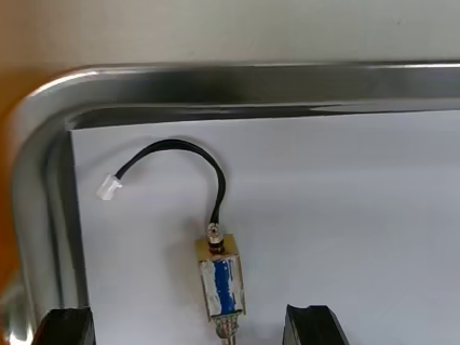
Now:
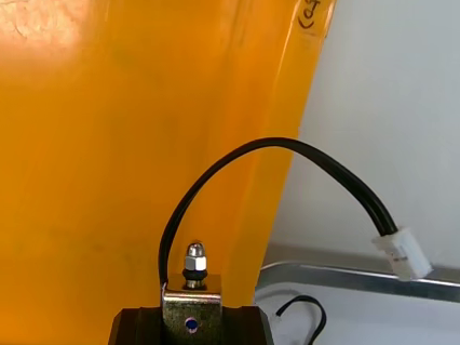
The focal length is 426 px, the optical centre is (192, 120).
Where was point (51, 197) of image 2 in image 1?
out of view
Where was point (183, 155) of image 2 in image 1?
out of view
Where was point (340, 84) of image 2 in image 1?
out of view
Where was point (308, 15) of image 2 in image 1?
out of view
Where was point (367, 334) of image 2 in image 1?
[309, 190]
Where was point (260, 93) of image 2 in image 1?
out of view
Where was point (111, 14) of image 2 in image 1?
out of view
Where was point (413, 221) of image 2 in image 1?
out of view
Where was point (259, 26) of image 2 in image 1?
out of view
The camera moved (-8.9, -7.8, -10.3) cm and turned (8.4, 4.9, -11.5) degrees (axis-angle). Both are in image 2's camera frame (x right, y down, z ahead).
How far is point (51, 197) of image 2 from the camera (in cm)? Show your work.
Same point in image 1: out of view, so can't triangulate
Depth ≈ 22.1 cm
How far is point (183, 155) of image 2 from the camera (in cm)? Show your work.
Same point in image 1: out of view, so can't triangulate
Depth ≈ 22.9 cm
